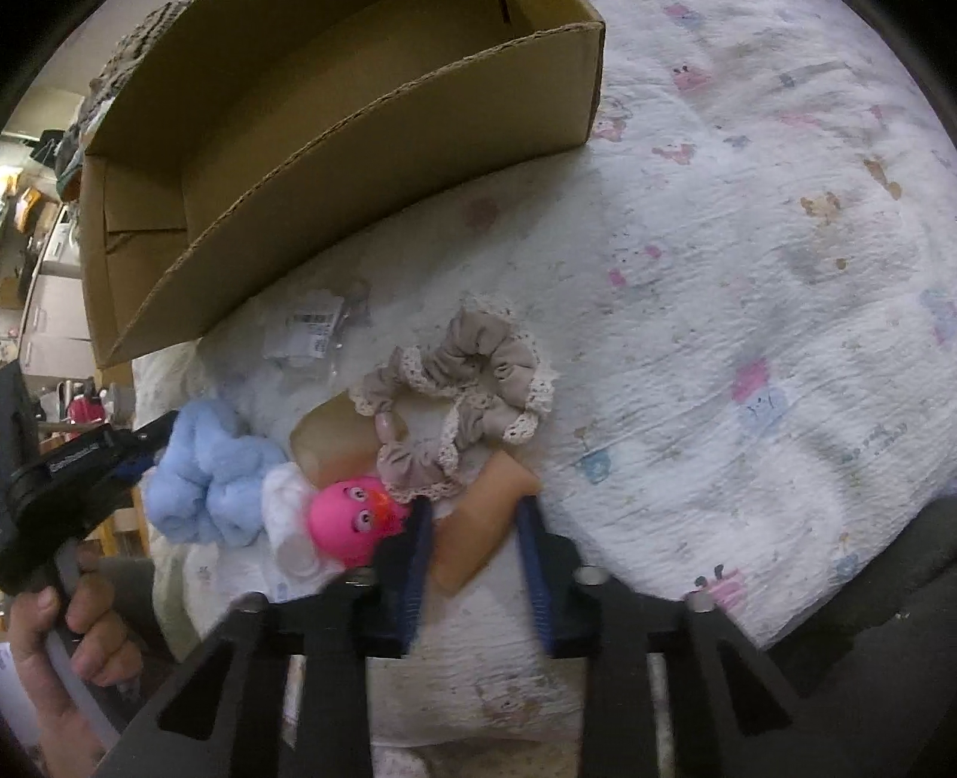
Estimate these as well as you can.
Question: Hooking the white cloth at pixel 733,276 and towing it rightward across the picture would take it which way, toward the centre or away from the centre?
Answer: away from the centre

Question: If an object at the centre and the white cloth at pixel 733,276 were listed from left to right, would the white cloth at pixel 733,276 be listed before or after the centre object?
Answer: after

